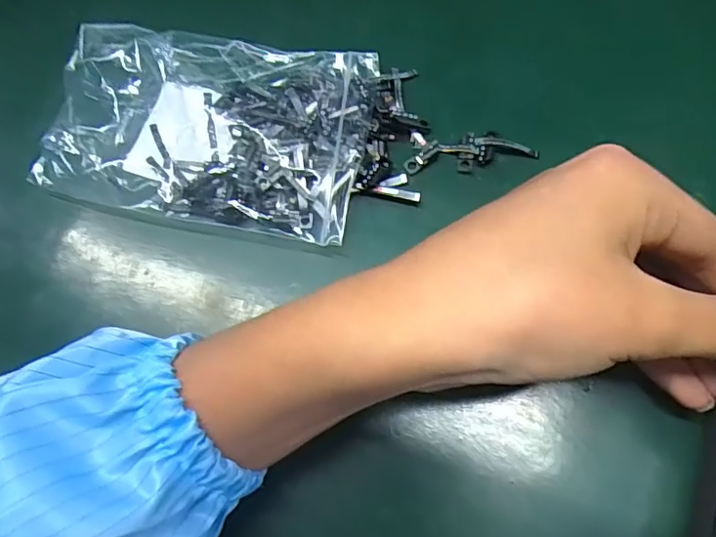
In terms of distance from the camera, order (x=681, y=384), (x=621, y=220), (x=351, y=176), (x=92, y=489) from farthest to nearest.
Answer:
1. (x=351, y=176)
2. (x=681, y=384)
3. (x=621, y=220)
4. (x=92, y=489)

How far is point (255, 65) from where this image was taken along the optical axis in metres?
0.240

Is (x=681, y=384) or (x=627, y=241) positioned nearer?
(x=627, y=241)

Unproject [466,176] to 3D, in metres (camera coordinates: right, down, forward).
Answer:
(0.047, -0.040, 0.237)

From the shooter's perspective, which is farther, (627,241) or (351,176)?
(351,176)

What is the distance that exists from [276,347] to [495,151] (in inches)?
5.48

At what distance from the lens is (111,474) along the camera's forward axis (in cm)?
14.2

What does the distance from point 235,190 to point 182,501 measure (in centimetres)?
12.5

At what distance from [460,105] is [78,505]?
207mm

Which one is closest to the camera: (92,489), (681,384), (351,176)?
(92,489)

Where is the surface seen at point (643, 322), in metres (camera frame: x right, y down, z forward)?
(0.078, 0.015, 0.150)

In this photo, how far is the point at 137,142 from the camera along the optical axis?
0.788 feet

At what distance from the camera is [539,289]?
0.471 ft

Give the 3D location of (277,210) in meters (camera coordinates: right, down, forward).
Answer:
(-0.033, -0.024, 0.227)

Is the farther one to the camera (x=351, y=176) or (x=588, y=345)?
(x=351, y=176)

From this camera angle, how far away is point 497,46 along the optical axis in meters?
0.257

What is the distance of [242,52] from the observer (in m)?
0.243

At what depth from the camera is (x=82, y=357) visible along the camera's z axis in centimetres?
16.0

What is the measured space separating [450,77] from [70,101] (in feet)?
0.559

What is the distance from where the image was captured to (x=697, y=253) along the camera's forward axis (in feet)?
0.564

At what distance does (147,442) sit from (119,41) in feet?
0.592

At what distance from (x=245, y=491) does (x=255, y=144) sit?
0.137 meters

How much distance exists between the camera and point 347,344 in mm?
145
